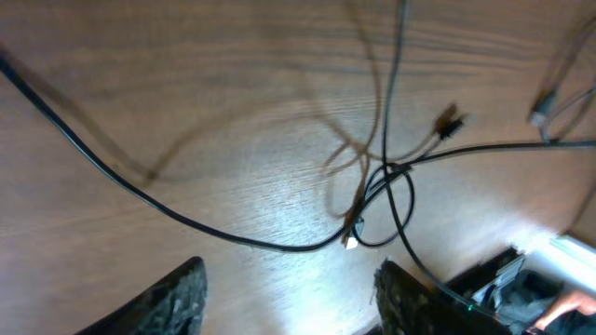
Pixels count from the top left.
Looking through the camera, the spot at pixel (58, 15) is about 11.8 centimeters away.
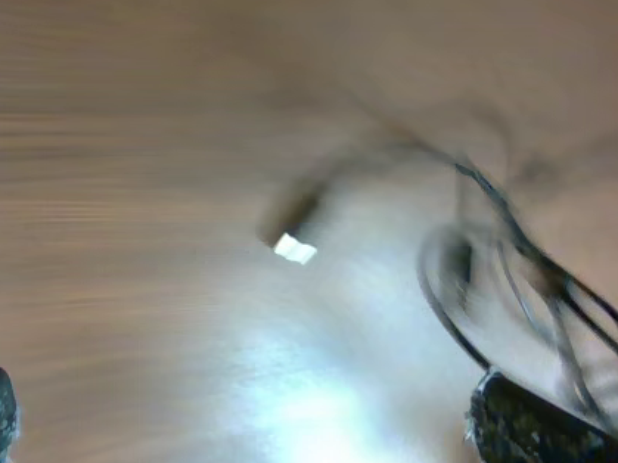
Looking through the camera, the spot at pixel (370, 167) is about 30.4 centimeters away.
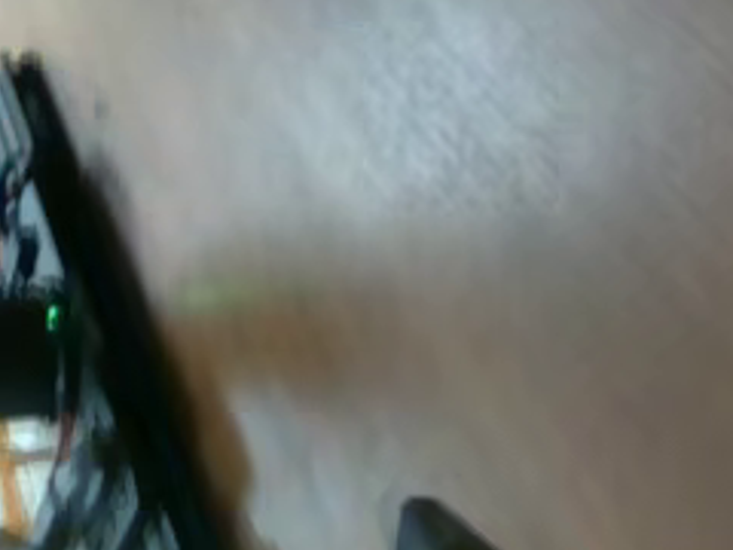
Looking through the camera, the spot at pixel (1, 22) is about 61.1 centimeters away.
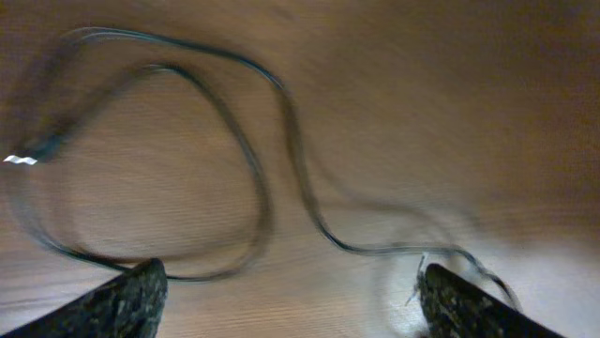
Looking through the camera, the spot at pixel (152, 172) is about 16.2 centimeters away.
